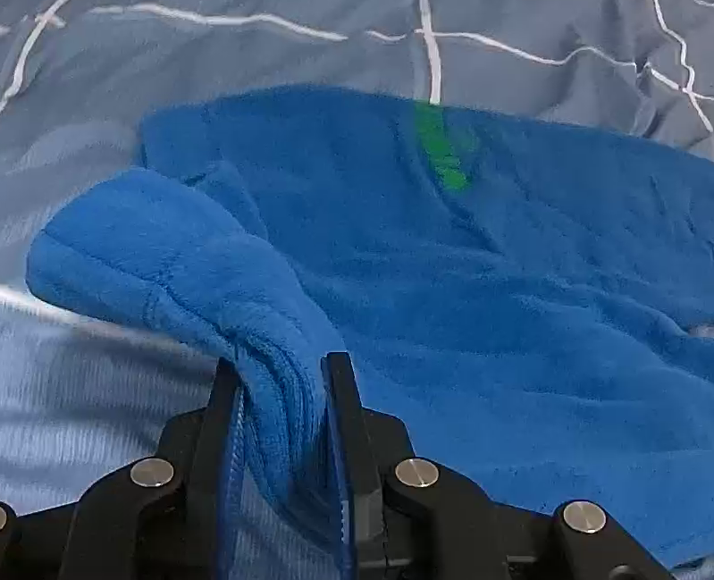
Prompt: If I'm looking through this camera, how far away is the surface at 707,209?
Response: 35.1 cm

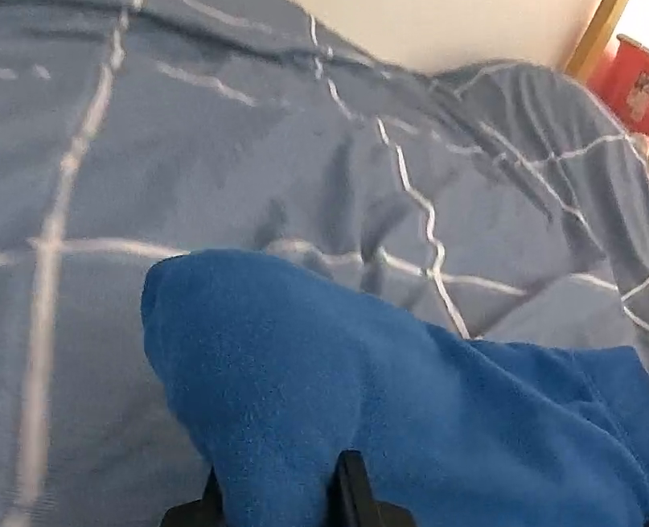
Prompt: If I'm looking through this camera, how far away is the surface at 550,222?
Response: 61.9 cm

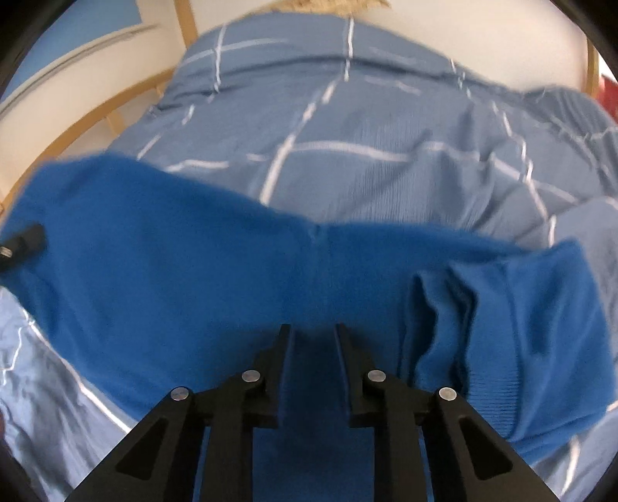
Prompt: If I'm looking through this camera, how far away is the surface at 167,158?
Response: 28.5 cm

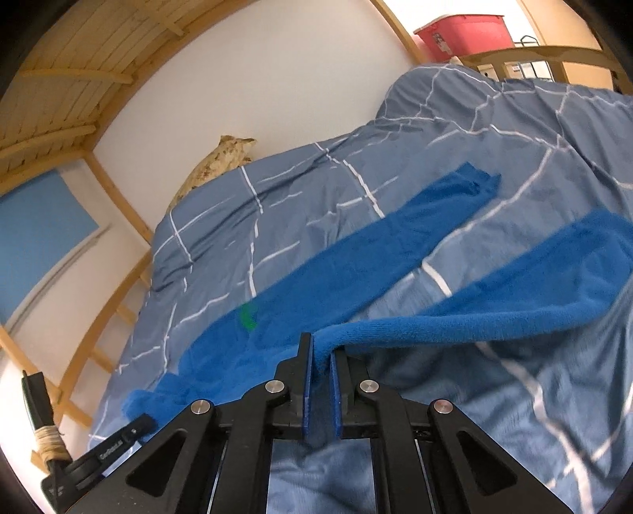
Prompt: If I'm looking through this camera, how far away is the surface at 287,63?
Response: 88.5 cm

